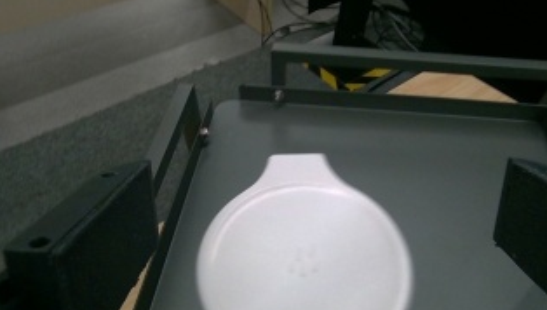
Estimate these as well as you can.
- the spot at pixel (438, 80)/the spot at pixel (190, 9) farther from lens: spot at pixel (190, 9)
